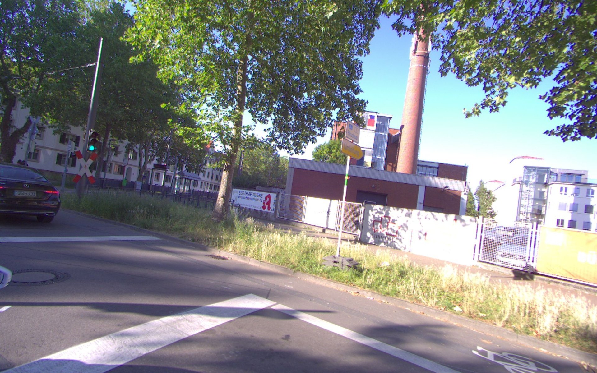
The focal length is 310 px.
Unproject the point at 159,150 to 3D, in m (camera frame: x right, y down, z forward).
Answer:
(-24.57, -7.36, 53.51)

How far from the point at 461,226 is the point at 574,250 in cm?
325

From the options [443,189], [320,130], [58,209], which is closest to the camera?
[58,209]

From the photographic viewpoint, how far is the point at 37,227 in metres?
7.73

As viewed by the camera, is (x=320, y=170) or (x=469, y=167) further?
(x=469, y=167)

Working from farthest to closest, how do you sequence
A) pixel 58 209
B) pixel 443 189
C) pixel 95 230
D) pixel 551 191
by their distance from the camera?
1. pixel 551 191
2. pixel 443 189
3. pixel 95 230
4. pixel 58 209

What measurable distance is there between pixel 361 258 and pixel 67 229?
26.1 feet

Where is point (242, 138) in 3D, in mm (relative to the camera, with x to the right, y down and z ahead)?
(-2214, -2105, 11959)

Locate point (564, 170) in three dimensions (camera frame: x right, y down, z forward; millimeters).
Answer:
(68464, -6051, 79515)

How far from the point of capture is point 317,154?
5101 centimetres

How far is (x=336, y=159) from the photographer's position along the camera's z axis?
49.0 m

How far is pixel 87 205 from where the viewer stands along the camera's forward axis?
435 inches

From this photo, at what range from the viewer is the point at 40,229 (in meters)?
7.49

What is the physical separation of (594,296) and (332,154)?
41144 mm

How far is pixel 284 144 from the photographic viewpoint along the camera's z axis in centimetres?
1657

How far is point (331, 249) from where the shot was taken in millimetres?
9377

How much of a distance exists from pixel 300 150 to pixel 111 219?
9.67 meters

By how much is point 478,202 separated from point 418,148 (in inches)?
489

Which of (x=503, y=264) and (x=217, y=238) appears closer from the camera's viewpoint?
(x=217, y=238)

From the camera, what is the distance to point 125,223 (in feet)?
33.1

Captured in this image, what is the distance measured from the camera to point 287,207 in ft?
86.1

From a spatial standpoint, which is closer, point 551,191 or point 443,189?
point 443,189

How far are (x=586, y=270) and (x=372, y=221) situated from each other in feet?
24.8
